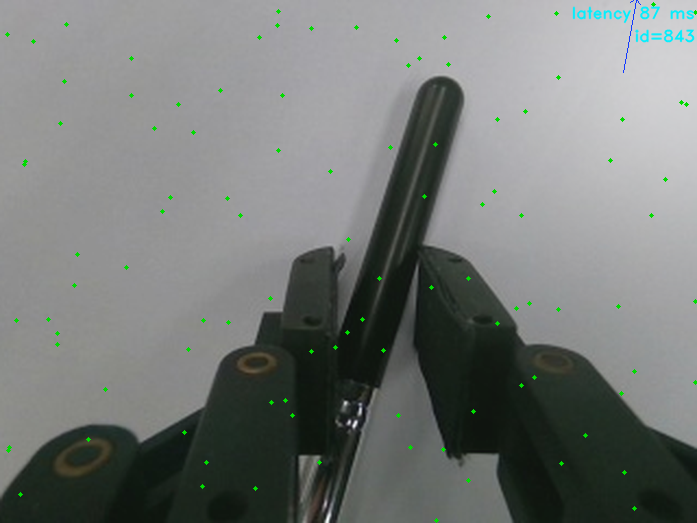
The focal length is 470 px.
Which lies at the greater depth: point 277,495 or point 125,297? Point 125,297
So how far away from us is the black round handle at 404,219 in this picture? Approx. 9.6 centimeters
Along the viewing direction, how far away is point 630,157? Approx. 12.1 centimeters
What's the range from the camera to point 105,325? Approx. 11.0 centimeters
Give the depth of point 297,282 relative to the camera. Approx. 8.4 centimeters
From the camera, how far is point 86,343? Approx. 10.9 centimeters
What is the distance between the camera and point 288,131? Approx. 12.0 centimeters
